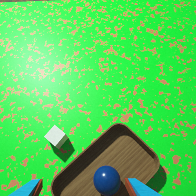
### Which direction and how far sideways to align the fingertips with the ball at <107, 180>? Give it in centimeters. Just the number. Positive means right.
3.1

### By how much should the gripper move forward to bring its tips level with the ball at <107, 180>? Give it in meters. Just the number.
0.077

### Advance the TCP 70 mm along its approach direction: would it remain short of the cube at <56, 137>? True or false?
true

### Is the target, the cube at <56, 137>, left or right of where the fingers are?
left

